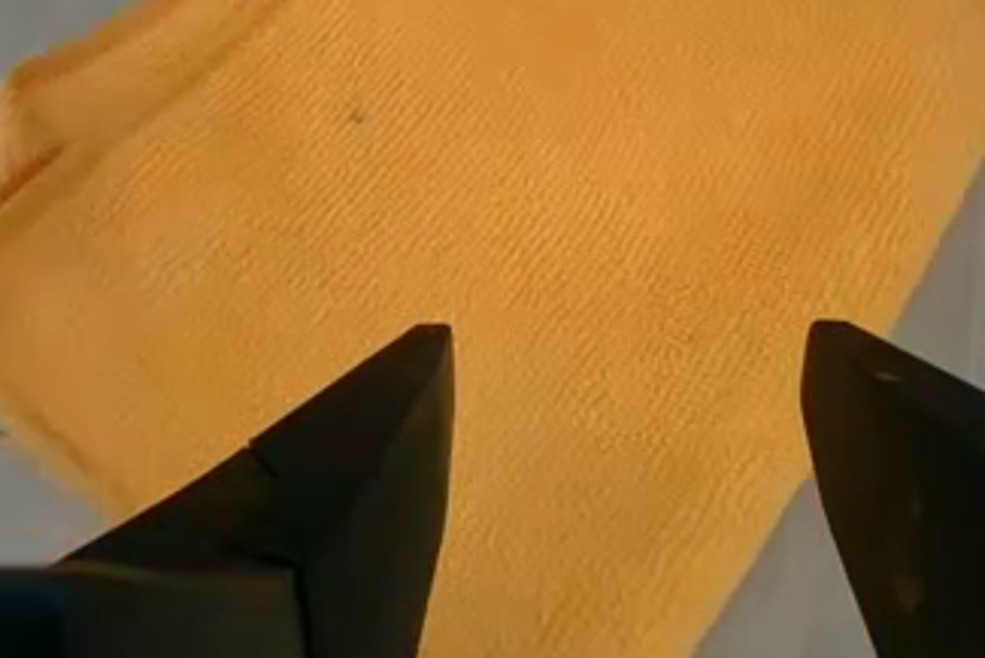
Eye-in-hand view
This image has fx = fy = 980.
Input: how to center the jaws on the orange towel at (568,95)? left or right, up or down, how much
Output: Left: 0.1 in, then up: 0.3 in.
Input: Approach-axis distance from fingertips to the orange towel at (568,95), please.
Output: 4.3 in.
